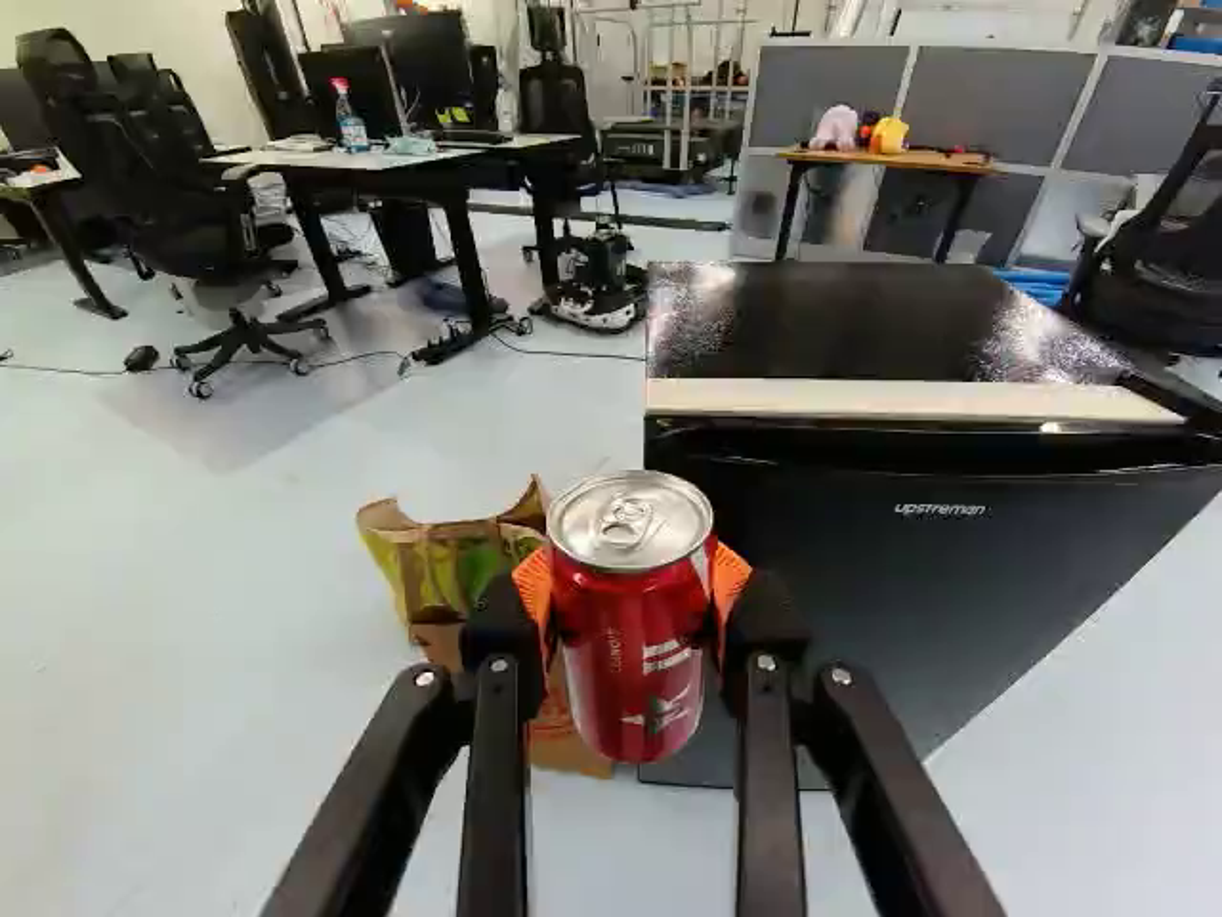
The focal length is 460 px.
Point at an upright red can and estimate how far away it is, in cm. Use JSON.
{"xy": [634, 642], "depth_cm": 14.4}
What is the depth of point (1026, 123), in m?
2.316
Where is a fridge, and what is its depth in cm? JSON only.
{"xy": [934, 554], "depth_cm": 39.6}
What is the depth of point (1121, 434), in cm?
34.1
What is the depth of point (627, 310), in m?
2.294
